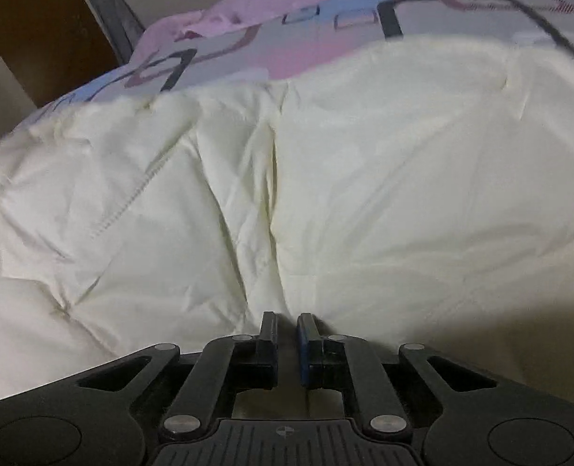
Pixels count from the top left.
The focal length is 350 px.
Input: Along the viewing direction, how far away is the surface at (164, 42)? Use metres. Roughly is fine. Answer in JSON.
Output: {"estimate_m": 1.0}
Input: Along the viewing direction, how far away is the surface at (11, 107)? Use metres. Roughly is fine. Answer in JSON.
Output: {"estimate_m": 1.9}
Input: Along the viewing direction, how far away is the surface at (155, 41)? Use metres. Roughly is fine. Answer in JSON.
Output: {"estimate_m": 1.1}
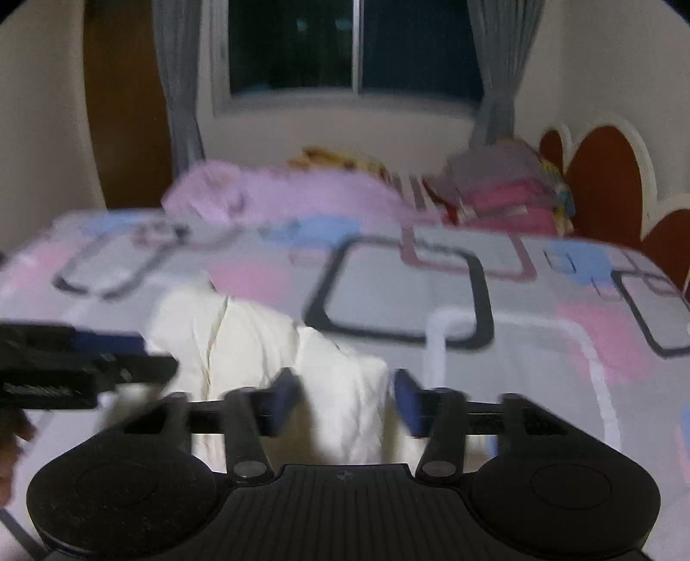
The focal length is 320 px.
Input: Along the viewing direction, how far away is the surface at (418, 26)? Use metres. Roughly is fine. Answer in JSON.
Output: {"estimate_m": 1.3}
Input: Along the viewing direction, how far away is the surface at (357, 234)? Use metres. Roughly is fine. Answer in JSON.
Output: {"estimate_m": 0.6}
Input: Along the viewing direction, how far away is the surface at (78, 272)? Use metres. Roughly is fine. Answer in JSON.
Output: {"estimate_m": 0.5}
